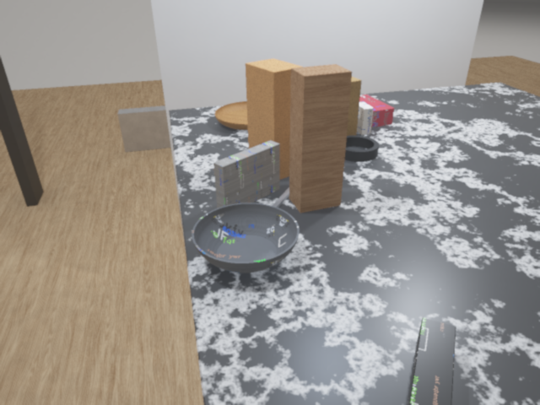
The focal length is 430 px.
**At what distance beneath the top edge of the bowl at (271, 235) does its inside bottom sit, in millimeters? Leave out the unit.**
41

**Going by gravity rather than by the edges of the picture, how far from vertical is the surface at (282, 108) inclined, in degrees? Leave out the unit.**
0

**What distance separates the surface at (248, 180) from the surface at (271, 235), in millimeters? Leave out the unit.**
126

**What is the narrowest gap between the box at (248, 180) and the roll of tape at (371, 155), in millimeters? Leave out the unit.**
199

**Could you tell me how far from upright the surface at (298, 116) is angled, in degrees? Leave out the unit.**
0

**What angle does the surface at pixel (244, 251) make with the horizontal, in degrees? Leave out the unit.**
0

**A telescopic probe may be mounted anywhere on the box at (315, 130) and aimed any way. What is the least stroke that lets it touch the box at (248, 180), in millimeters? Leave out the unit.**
38

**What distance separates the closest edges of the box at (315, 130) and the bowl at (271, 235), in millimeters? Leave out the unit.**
69

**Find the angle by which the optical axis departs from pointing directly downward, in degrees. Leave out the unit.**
60

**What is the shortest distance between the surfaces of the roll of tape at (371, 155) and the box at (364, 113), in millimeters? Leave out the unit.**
66

